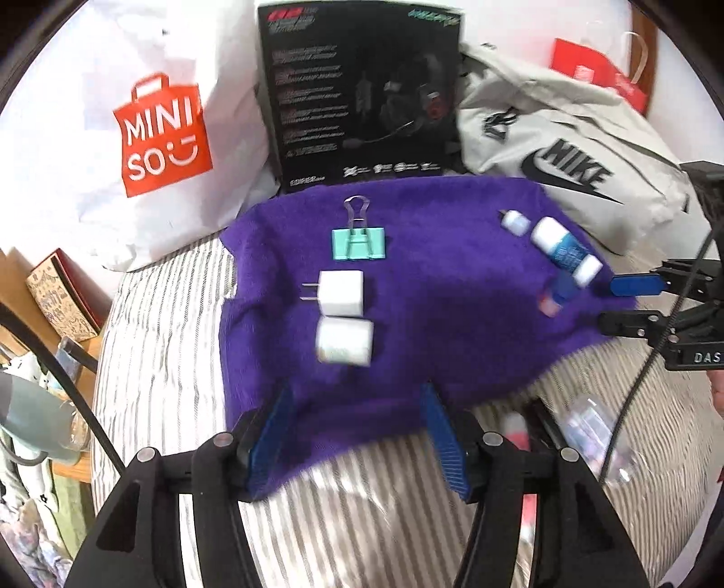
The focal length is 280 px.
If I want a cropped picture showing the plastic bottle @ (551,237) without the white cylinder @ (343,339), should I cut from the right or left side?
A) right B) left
B

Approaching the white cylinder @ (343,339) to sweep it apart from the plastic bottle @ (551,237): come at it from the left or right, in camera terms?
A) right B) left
A

